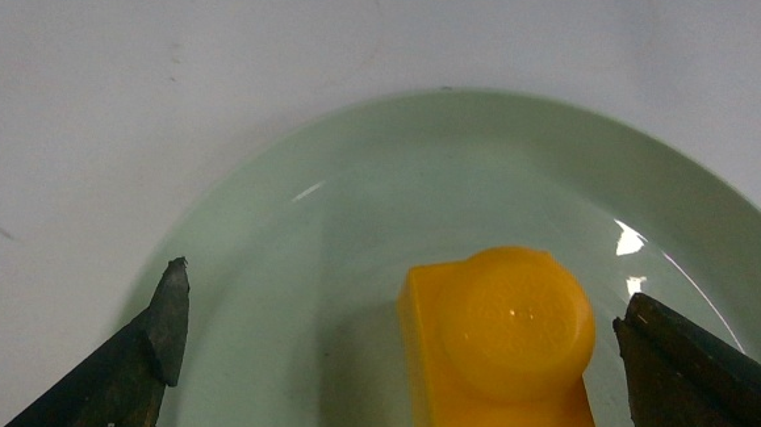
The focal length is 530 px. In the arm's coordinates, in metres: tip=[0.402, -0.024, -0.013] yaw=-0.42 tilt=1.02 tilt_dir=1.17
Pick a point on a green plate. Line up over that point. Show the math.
Green plate: at (316, 231)
Going straight down, the gripper lands at: (397, 320)
Gap right in the picture ≈ -0.019 m
Gap up in the picture ≈ 0.036 m
Picture right, in the arm's axes = (cos(yaw), sin(yaw)) = (cos(-0.42), sin(-0.42)) = (0.913, -0.408)
Picture up, in the arm's axes = (-sin(yaw), cos(yaw)) = (0.408, 0.913)
Move = gap right × picture right + gap up × picture up = -0.019 × (0.913, -0.408) + 0.036 × (0.408, 0.913) = (-0.003, 0.041) m
Target = tip + move = (0.402, -0.024) + (-0.003, 0.041) = (0.399, 0.017) m
Distance to move = √((-0.003)² + 0.041²) = 0.041 m
Lined up before the move (within 0.02 m)? 0.041 ≥ 0.02, so no
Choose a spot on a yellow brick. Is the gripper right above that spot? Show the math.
Yellow brick: at (511, 375)
Going straight down, the gripper lands at: (397, 320)
Gap right in the picture ≈ 0.017 m
Gap up in the picture ≈ -0.012 m
Picture right, in the arm's axes = (cos(yaw), sin(yaw)) = (cos(-0.42), sin(-0.42)) = (0.913, -0.408)
Picture up, in the arm's axes = (-sin(yaw), cos(yaw)) = (0.408, 0.913)
Move = gap right × picture right + gap up × picture up = 0.017 × (0.913, -0.408) + (-0.012) × (0.408, 0.913) = (0.011, -0.018) m
Target = tip + move = (0.402, -0.024) + (0.011, -0.018) = (0.413, -0.042) m
Distance to move = √(0.011² + (-0.018)²) = 0.021 m
Lined up (within 0.02 m)? 0.021 ≥ 0.02, so no
